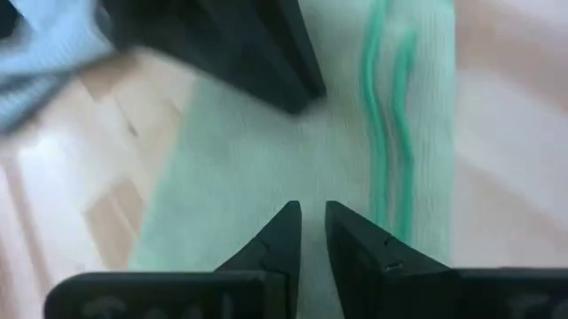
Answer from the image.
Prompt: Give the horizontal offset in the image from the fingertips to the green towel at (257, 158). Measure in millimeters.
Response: left 26 mm

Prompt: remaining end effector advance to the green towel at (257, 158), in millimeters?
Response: around 58 mm

